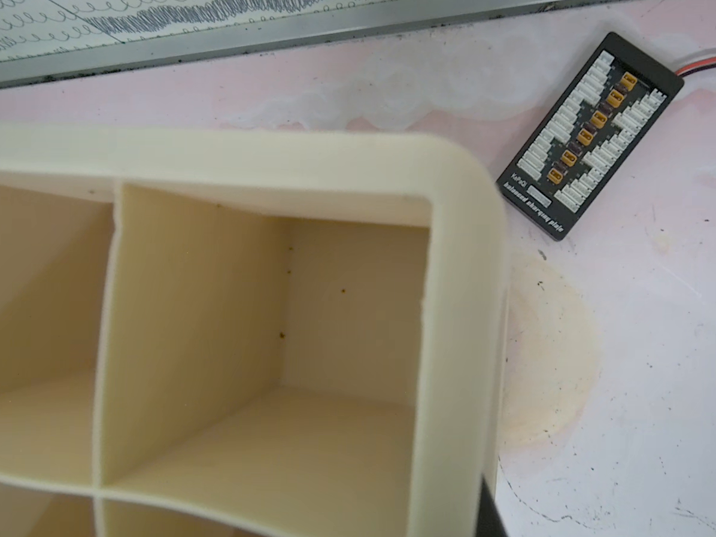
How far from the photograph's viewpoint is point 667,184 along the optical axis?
0.896 feet

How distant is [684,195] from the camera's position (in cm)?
26.9

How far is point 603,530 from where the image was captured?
292 millimetres

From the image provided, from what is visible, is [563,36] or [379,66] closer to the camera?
[563,36]

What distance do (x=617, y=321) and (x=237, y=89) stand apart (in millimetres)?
394

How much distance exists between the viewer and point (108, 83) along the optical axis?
462mm

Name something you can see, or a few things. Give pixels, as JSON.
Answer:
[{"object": "cream tray", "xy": [461, 334]}]

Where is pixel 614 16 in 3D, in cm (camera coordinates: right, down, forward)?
(20.6, -19.0, 28.6)

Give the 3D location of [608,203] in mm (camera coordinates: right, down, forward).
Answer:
(199, -48, 289)

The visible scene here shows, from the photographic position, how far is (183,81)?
1.411ft

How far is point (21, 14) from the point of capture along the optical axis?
17.15 inches

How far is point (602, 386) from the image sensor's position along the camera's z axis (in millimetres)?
292

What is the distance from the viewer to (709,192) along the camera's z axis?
0.263 metres

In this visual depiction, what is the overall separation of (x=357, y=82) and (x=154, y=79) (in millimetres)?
218

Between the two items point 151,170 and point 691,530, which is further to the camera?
point 691,530

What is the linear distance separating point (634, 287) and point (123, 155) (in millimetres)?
328

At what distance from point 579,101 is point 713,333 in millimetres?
193

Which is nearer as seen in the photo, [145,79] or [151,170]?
[151,170]
